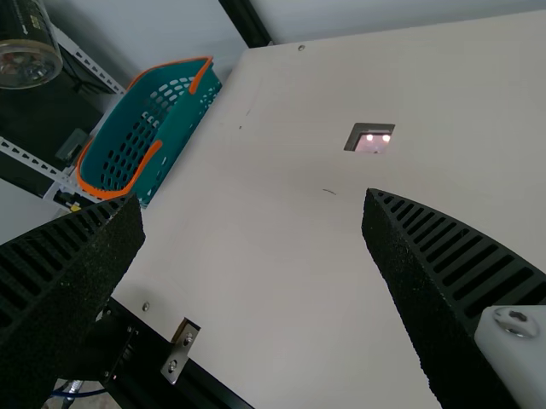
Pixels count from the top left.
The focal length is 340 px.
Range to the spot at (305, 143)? 53.7 centimetres
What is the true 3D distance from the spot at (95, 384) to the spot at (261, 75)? 63.4 centimetres
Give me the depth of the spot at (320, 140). 52.4 centimetres
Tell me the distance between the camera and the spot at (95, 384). 52.8 centimetres
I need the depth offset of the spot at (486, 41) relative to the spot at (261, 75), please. -23.4 centimetres
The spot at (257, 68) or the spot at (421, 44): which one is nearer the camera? The spot at (421, 44)
